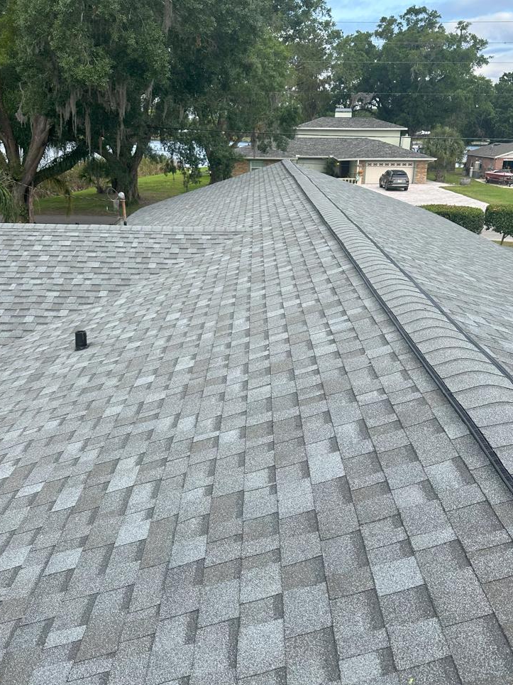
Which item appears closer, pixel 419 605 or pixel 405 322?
pixel 419 605

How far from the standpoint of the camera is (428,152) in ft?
204

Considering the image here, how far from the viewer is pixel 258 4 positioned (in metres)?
24.4

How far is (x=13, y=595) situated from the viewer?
339cm

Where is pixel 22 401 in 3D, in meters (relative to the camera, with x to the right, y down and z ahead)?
(-2.77, 0.69, 6.62)

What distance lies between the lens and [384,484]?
10.3ft

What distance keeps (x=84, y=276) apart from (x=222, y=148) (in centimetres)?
2322

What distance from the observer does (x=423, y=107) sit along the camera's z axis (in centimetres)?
7150

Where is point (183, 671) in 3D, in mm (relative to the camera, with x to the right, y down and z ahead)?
(-322, 1448, 2473)

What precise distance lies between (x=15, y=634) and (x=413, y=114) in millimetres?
79885

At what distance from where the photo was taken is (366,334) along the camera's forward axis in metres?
5.07

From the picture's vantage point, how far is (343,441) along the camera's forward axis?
12.0ft

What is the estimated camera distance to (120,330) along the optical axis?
8.02 metres

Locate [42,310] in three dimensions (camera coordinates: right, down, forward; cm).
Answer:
(-385, -57, 1002)

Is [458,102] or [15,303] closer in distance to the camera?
[15,303]

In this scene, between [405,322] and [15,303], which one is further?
[15,303]

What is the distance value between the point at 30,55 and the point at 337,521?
23355 mm

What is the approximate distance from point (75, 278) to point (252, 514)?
841cm

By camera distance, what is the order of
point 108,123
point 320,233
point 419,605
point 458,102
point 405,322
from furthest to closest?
point 458,102
point 108,123
point 320,233
point 405,322
point 419,605

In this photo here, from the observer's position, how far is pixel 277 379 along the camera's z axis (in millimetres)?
4843

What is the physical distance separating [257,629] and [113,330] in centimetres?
615

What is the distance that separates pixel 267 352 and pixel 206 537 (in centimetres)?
249

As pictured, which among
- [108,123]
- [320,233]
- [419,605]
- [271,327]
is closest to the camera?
[419,605]
